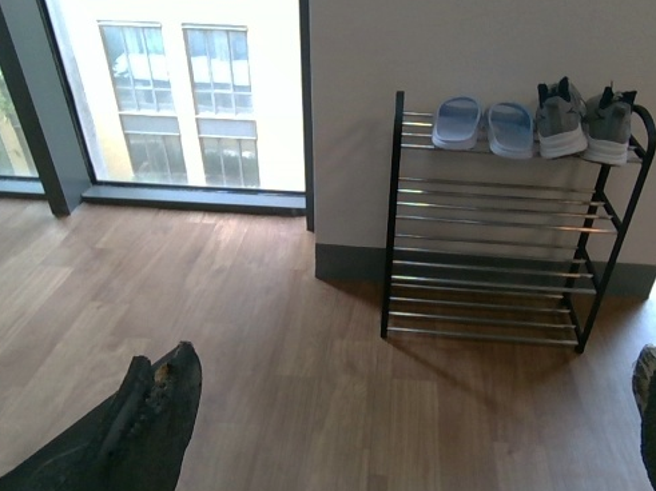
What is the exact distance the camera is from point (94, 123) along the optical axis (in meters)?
1.82

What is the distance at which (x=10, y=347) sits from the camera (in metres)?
1.28

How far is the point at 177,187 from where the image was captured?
189.1 cm

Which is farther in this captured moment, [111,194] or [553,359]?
[111,194]

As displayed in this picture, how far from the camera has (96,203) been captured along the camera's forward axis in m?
1.87

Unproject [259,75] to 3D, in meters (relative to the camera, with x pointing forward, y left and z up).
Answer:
(1.632, 0.204, 0.515)

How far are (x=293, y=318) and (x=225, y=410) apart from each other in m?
0.30

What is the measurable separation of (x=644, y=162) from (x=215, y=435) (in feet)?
3.15

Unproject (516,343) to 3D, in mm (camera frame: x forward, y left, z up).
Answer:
(1199, -434, -226)

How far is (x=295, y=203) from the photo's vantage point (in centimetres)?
177.4

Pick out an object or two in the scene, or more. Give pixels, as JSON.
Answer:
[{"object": "shoe rack", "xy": [505, 235]}]

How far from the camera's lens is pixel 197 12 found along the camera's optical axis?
1.56 meters

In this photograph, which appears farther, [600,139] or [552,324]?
[552,324]

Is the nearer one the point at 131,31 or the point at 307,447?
the point at 307,447

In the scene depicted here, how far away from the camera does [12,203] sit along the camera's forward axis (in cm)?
189.3

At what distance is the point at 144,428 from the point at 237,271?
1422mm

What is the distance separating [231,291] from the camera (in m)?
1.41
